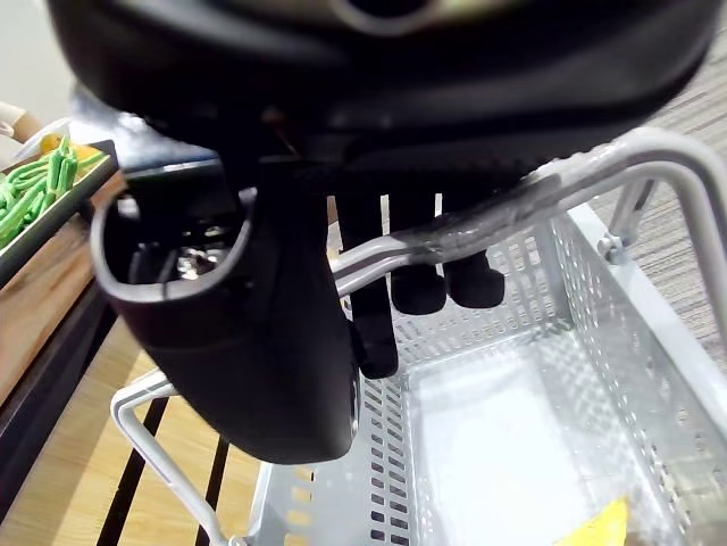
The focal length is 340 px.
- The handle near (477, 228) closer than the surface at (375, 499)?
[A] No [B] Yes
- B
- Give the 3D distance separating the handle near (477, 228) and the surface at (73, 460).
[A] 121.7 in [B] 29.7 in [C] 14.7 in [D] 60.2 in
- C
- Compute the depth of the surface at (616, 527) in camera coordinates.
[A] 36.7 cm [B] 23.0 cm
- B
